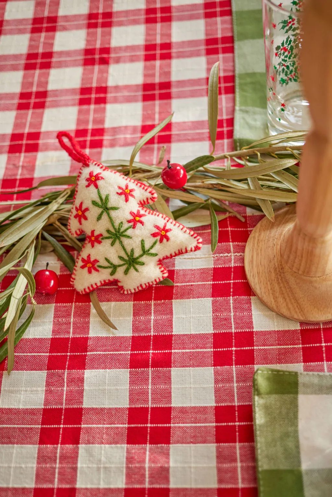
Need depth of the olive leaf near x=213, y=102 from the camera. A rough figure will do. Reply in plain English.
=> It's roughly 445 millimeters from the lens.
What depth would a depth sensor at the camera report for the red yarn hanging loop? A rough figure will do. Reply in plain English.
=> Around 449 millimeters.
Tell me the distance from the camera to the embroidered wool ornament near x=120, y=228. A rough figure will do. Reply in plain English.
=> It's about 428 millimeters away.
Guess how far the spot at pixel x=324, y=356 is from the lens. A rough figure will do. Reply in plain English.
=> The camera is 416 millimeters from the spot at pixel x=324, y=356.
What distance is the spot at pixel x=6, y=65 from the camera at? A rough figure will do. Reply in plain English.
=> About 573 millimeters from the camera.
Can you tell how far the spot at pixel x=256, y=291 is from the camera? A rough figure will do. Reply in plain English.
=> I'd estimate 433 millimeters.
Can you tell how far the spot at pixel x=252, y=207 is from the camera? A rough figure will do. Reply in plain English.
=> Estimated at 466 millimeters.
